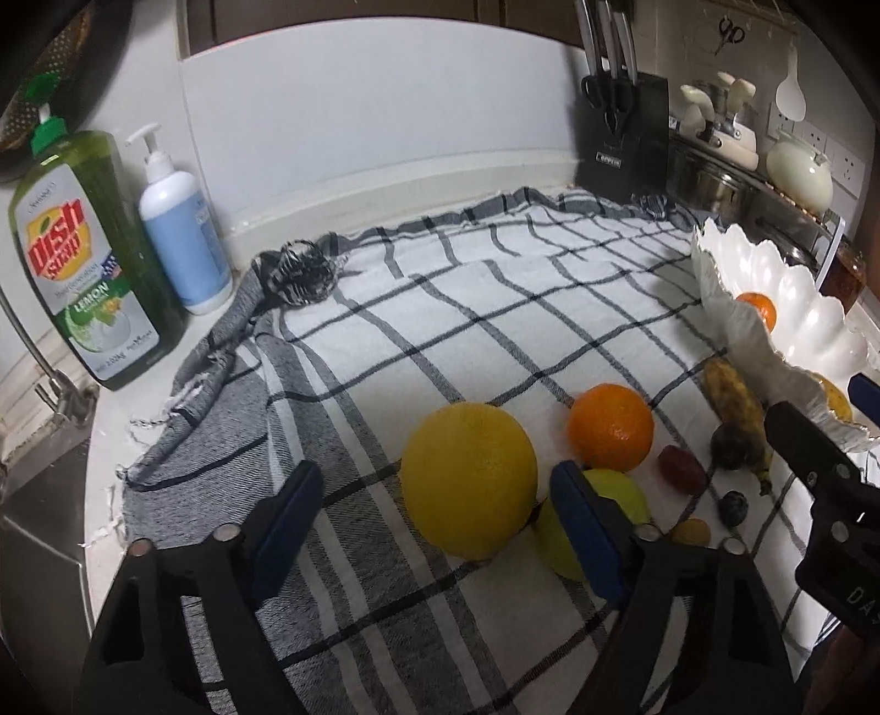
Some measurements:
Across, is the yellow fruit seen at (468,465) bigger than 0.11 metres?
No

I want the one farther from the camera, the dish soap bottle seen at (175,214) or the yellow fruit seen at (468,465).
The dish soap bottle is more distant.

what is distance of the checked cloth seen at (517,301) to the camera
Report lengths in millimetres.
Looks like 247 millimetres.

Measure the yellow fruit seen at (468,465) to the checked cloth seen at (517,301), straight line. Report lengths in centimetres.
About 17 centimetres apart.

